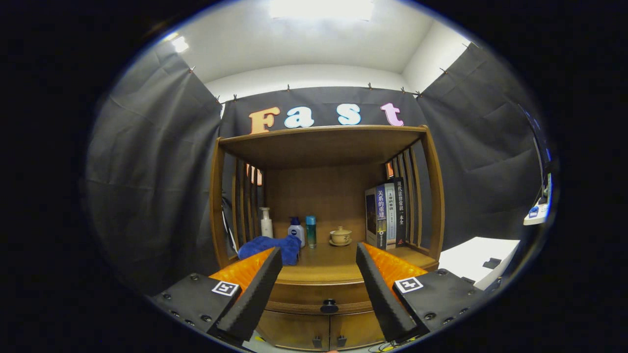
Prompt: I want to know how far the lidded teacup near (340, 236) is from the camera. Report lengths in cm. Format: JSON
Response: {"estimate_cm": 56}

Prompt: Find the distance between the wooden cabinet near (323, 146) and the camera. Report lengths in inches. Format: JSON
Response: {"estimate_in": 18}

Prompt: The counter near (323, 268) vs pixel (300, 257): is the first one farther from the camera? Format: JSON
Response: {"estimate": false}

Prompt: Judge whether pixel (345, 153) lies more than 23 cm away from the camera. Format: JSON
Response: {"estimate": true}

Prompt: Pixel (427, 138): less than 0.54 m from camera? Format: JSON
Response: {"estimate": true}

